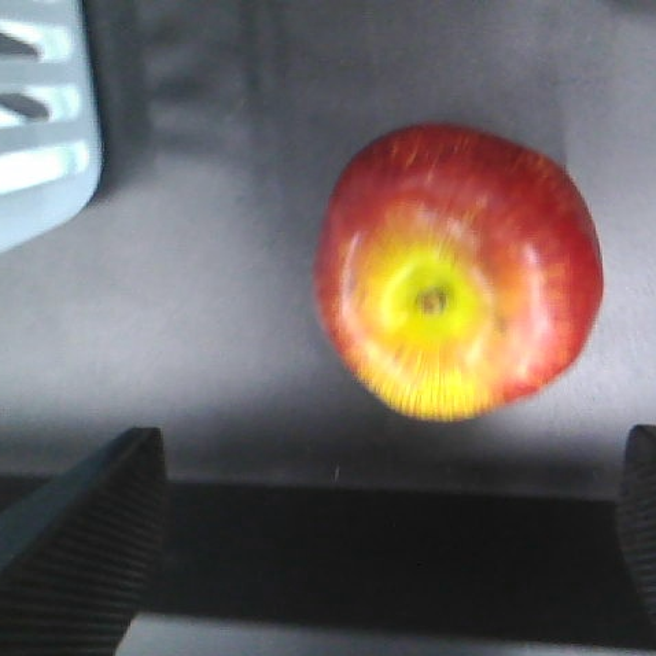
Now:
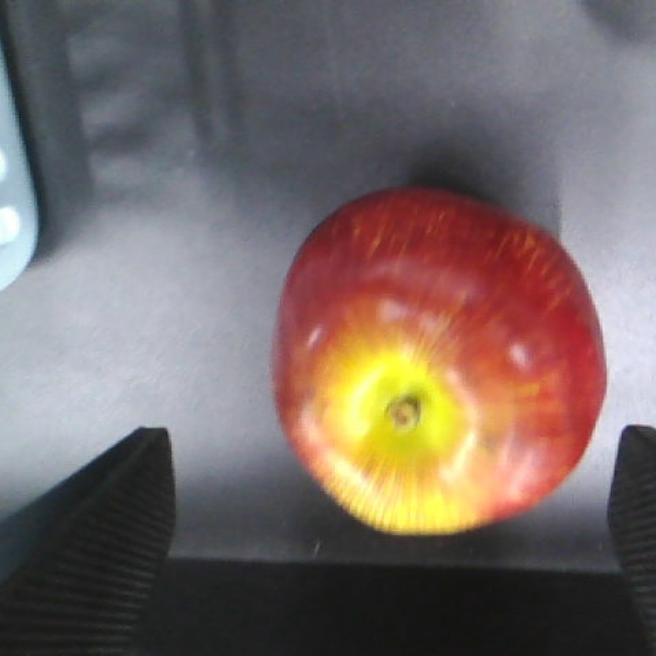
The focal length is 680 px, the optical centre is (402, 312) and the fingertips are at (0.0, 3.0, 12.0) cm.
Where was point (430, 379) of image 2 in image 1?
[454, 273]
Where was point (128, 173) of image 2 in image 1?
[183, 120]
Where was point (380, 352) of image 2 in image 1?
[413, 247]
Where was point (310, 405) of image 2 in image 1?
[351, 296]
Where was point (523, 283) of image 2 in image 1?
[535, 192]
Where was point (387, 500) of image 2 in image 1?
[413, 381]
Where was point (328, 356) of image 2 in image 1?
[369, 250]
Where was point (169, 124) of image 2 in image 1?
[222, 75]
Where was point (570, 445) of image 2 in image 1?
[571, 333]
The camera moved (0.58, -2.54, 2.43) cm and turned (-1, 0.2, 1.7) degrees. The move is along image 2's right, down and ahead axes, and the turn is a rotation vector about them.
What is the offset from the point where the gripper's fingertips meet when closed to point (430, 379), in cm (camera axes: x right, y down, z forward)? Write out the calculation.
Same point in image 1: (454, 273)
Lens distortion: small
With the camera's turn undone = (454, 273) rotated by (1, -0.2, -1.7) degrees = (450, 260)
Shift in y = 260 - 379 = -119 px
Pixels from centre = 260 - 312 = -52 px
Depth = (focal length · move down - pixels from centre · move ahead) / shift = (680 · (-2.54) - (-52) · 2.43) / (-119) = (-1727.2 - (-126.36)) / (-119) = -1600.84 / (-119) = 13.5 cm
Right of the camera = (x - centre x) · depth / focal length = (430 - 402) · 13.5 / 680 = 0.6 cm
Down from the camera = (y - centre y) · depth / focal length = (379 - 312) · 13.5 / 680 = 1.3 cm
Offset = (right, down, depth) - fingertips = (0.6, 1.3, 13.5) - (0.0, 3.0, 12.0) = (0.6, -1.7, 1.5) cm
Would the fingertips close on that exact spot? no
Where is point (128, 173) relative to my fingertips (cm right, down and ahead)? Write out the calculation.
Same point in image 1: (183, 120)
Lens distortion: small
With the camera's turn undone = (183, 120) rotated by (1, -0.2, -1.7) degrees = (173, 114)
Shift in y = 114 - 173 = -59 px
Pixels from centre = 114 - 312 = -198 px
Depth = (focal length · move down - pixels from centre · move ahead) / shift = (680 · (-2.54) - (-198) · 2.43) / (-59) = (-1727.2 - (-481.14)) / (-59) = -1246.06 / (-59) = 21.1 cm
Right of the camera = (x - centre x) · depth / focal length = (128 - 402) · 21.1 / 680 = -8.5 cm
Down from the camera = (y - centre y) · depth / focal length = (173 - 312) · 21.1 / 680 = -4.3 cm
Offset = (right, down, depth) - fingertips = (-8.5, -4.3, 21.1) - (0.0, 3.0, 12.0) = (-8.5, -7.3, 9.1) cm
Would the fingertips close on that exact spot? no
